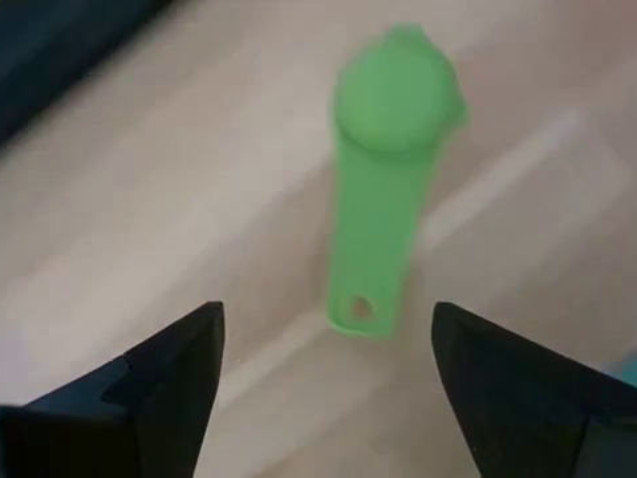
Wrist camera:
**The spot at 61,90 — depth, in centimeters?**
I'd say 19.2 cm.

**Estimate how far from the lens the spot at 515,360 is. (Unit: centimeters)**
Looks like 7.6 cm.

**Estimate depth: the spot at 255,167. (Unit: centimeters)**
20.1 cm.

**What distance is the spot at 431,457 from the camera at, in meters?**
Around 0.189 m.

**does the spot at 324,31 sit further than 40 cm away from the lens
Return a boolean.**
False

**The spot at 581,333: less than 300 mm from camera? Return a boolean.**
True

